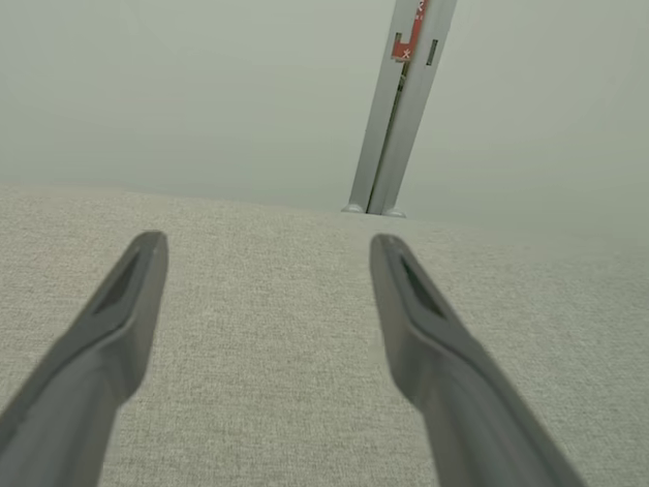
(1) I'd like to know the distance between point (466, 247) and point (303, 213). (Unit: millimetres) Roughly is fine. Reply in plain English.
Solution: I get 149 mm.
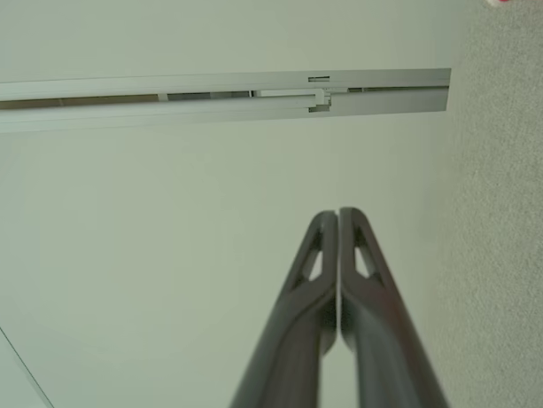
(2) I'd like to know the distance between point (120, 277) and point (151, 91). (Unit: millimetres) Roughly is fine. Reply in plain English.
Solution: I get 449 mm.
